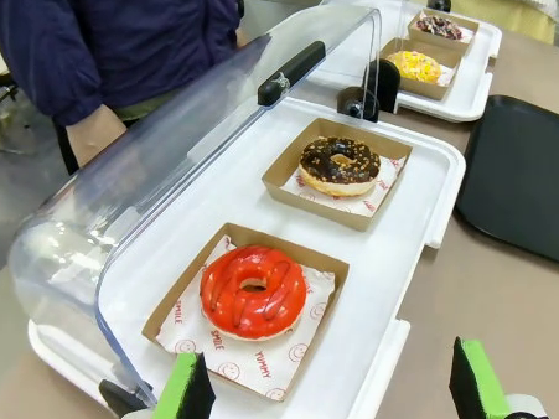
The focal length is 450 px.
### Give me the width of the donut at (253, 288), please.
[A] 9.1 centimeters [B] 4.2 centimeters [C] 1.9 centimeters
[A] 9.1 centimeters

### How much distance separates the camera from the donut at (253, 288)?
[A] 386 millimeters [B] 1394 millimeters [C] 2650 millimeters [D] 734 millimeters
[A] 386 millimeters

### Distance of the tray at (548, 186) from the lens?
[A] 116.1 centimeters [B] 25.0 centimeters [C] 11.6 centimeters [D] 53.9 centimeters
[D] 53.9 centimeters

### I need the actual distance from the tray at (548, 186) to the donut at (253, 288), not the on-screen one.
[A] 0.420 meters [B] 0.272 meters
[A] 0.420 meters

